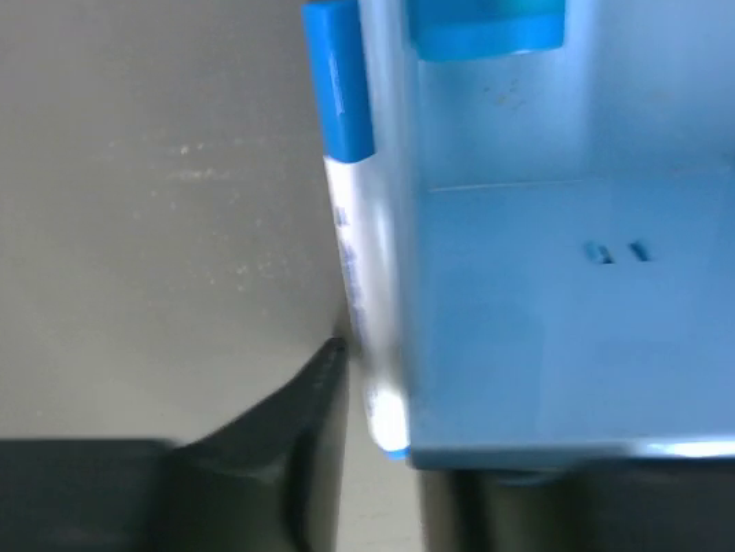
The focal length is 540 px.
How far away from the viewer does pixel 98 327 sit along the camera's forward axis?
14.8 cm

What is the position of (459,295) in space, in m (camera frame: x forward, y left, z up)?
(0.089, -0.015, -0.003)

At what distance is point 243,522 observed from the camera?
50 mm

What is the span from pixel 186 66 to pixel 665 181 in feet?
0.347

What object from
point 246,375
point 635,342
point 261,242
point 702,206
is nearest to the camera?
point 635,342

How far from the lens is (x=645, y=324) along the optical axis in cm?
7.9

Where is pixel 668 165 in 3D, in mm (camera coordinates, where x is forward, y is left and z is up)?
(118, -67, 25)

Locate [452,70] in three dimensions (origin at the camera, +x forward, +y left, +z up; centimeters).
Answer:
(10.9, -1.7, 4.2)

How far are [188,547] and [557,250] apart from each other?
81 mm

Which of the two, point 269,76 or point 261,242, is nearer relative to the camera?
point 269,76

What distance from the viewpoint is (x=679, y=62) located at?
0.346 ft

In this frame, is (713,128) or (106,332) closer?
(713,128)

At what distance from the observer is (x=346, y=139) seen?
0.101 metres

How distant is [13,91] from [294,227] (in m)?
0.067

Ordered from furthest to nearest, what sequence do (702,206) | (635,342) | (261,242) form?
(261,242) > (702,206) > (635,342)

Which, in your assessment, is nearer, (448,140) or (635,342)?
(635,342)

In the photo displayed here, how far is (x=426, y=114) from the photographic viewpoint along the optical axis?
0.375 ft

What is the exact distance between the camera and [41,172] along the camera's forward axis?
12.5cm

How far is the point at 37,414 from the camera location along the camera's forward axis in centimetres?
16.7

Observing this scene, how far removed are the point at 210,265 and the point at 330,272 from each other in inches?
1.20

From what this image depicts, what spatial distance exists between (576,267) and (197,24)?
0.087 meters

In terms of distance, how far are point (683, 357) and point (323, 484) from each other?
0.186 feet

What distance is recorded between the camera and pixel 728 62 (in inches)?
4.14
